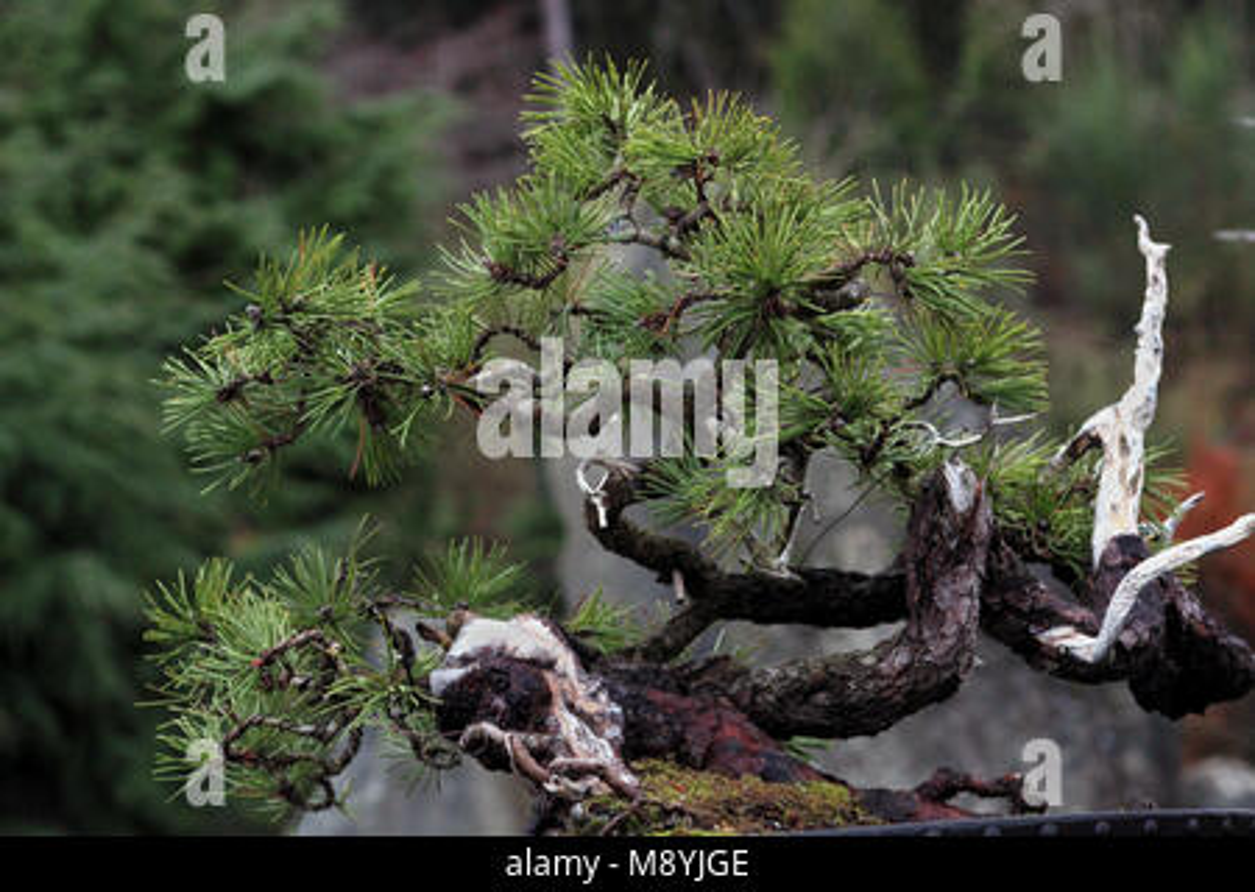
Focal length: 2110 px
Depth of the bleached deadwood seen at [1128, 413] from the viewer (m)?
1.12
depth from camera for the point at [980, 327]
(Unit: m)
1.09
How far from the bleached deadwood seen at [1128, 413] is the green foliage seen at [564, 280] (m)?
0.31
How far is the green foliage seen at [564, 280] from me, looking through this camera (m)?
1.11
